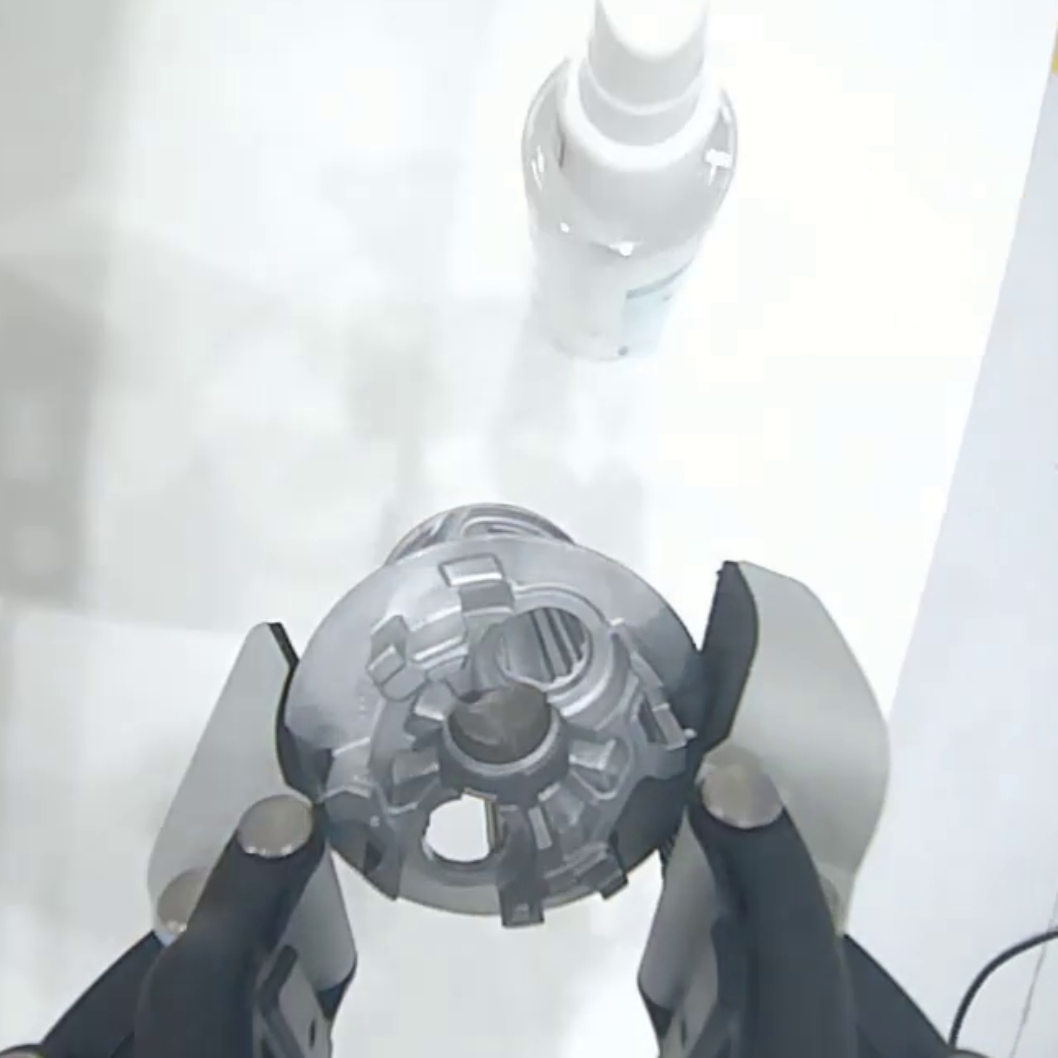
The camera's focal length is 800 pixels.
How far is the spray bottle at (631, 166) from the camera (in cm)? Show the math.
True size ≈ 3.8 cm
Endpoints: (527, 114), (719, 210)
Size in the image = √((719 - 527)² + (210 - 114)²) = 215 px
Depth = focal length · true size / size in the image = 800 · 3.8 / 215 = 14.1 cm
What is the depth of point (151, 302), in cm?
24.0
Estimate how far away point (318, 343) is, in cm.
24.0
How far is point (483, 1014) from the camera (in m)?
0.272
